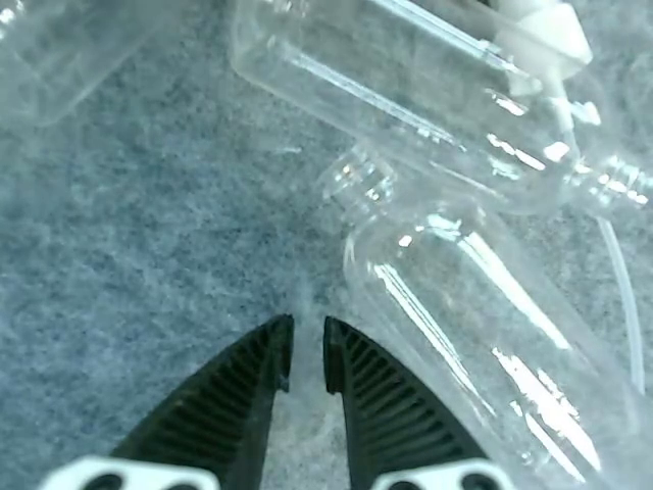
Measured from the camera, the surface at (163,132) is 13 centimetres away.
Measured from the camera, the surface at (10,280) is 12 centimetres away.
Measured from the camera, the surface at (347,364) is 11 centimetres away.
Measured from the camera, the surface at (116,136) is 13 centimetres away.
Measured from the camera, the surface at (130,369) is 12 centimetres away.
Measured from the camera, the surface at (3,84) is 12 centimetres away.
